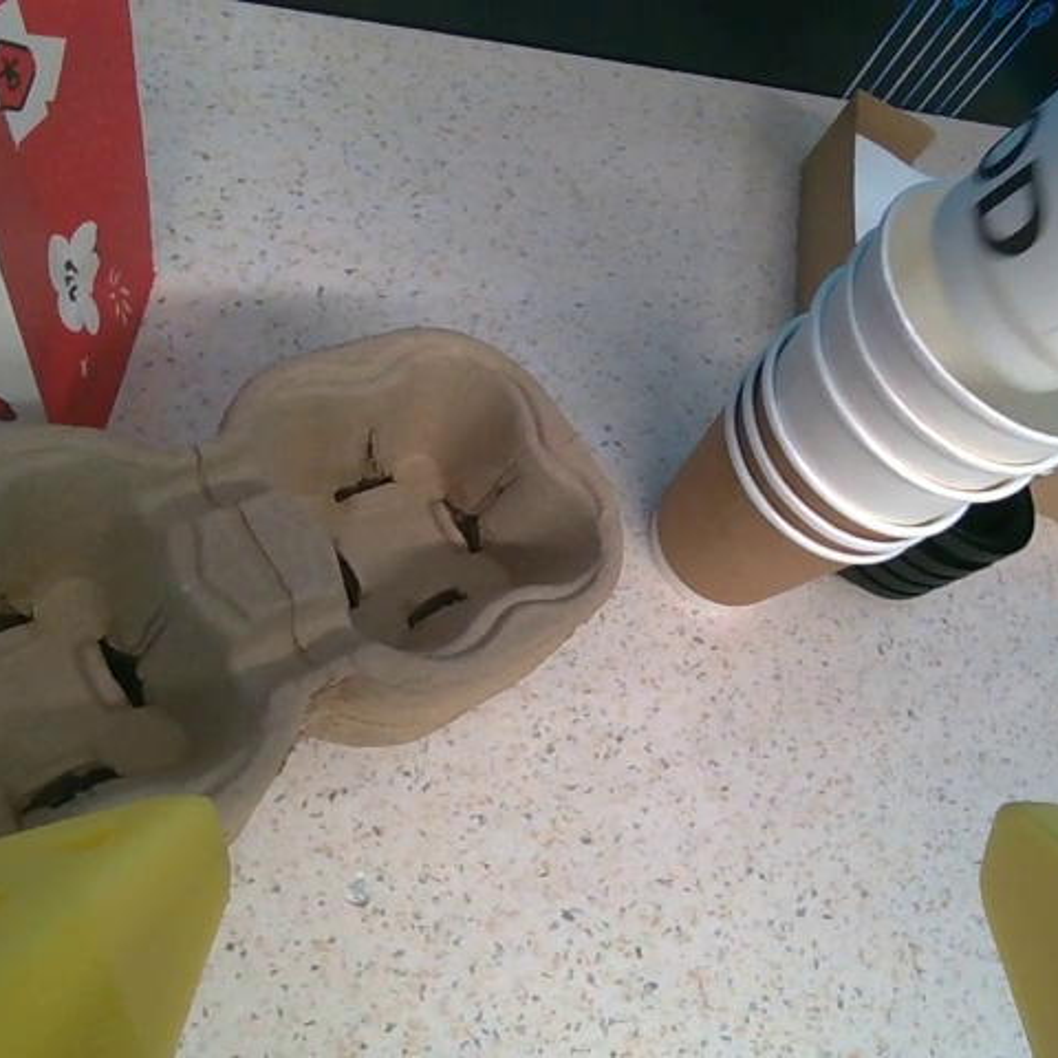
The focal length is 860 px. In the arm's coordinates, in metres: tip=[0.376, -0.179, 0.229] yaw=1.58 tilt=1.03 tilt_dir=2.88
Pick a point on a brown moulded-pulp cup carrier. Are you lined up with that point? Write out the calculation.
Brown moulded-pulp cup carrier: pixel (437, 684)
Going straight down, the gripper lands at: (328, 937)
Offset right in the image ≈ 0.005 m
Offset up in the image ≈ 0.054 m
Image right, in the arm's axes = (cos(yaw), sin(yaw)) = (cos(1.58), sin(1.58)) = (-0.009, 1.000)
Image up, in the arm's axes = (-sin(yaw), cos(yaw)) = (-1.000, -0.009)
Move = offset right · image right + offset up · image up = 0.005 · (-0.009, 1.000) + 0.054 · (-1.000, -0.009) = (-0.054, 0.005) m
Target = tip + move = (0.376, -0.179) + (-0.054, 0.005) = (0.322, -0.174) m
Length of the move = √((-0.054)² + 0.005²) = 0.054 m
Lined up (within 0.02 m)? 0.054 ≥ 0.02, so no
